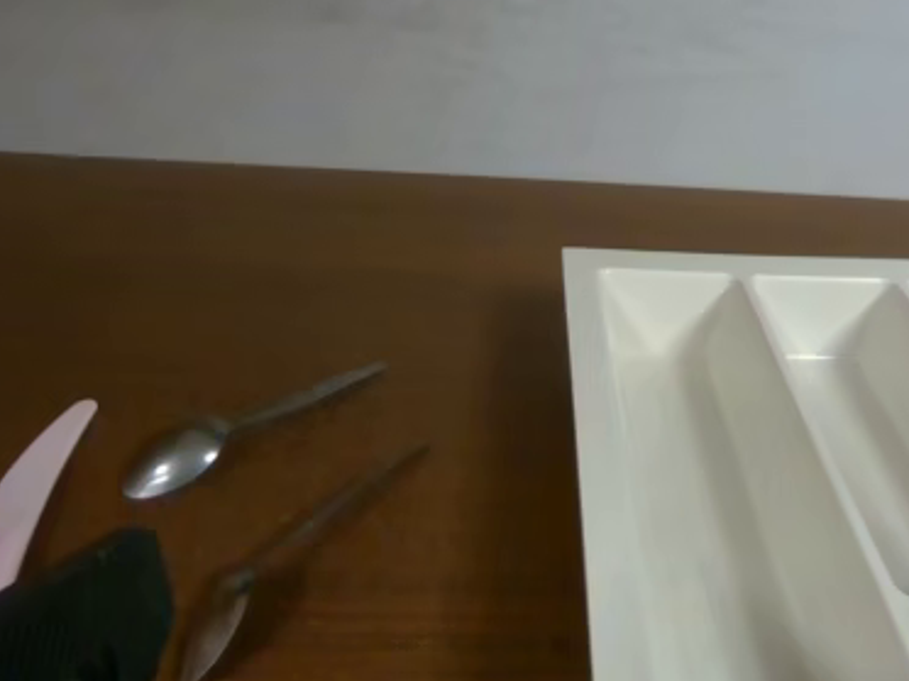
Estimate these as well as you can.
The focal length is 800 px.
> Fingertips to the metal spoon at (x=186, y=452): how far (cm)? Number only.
27.7
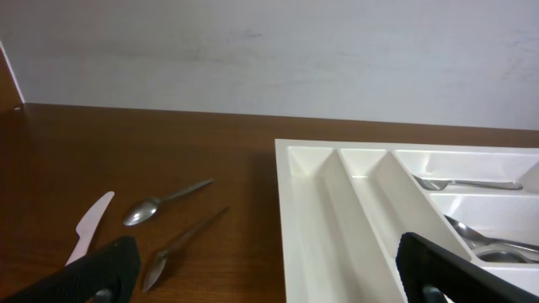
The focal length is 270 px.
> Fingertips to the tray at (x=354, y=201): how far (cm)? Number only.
25.3
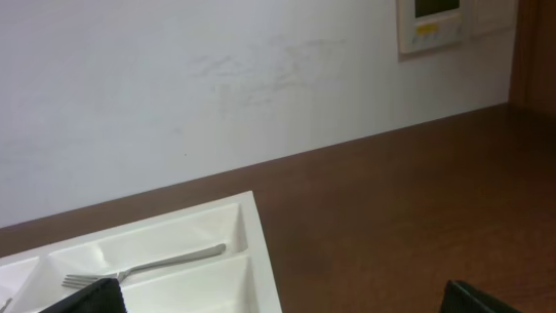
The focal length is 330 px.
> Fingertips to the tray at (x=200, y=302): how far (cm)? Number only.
26.8
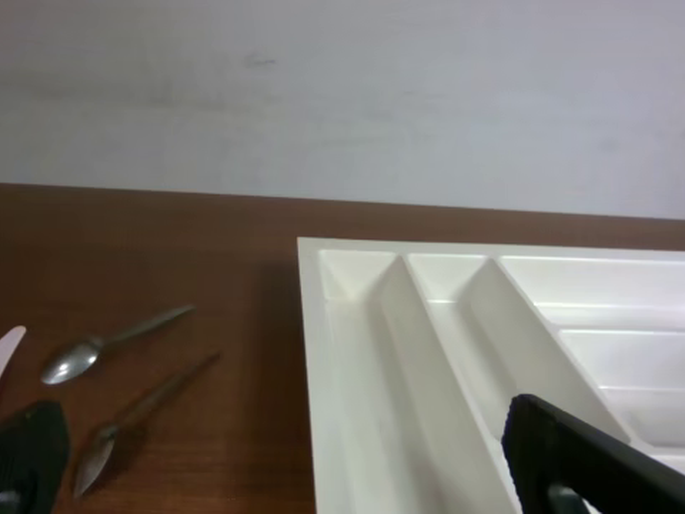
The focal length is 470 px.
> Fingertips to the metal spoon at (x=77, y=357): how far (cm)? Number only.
27.8
